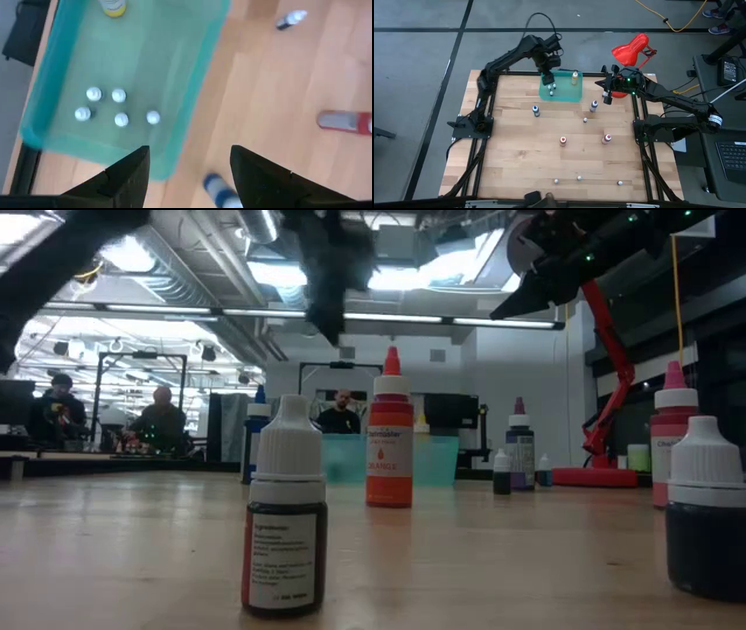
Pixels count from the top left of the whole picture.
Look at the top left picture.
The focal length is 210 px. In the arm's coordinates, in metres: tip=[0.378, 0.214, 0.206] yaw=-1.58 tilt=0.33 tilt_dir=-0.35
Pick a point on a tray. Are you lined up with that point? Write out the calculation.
Tray: at (151, 76)
Going straight down, the gripper lands at: (164, 123)
Gap right in the picture ~ -0.018 m
Gap up in the picture ~ 0.072 m
Picture right, in the arm's axes = (cos(yaw), sin(yaw)) = (cos(-1.58), sin(-1.58)) = (-0.009, -1.000)
Picture up, in the arm's axes = (-sin(yaw), cos(yaw)) = (1.000, -0.009)
Move = gap right * picture right + gap up * picture up = -0.018 * (-0.009, -1.000) + 0.072 * (1.000, -0.009) = (0.072, 0.017) m
Target = tip + move = (0.378, 0.214) + (0.072, 0.017) = (0.450, 0.231) m
Distance to move = sqrt(0.072**2 + 0.017**2) = 0.074 m
Lined up (within 0.02 m)? 0.074 >= 0.02, so no
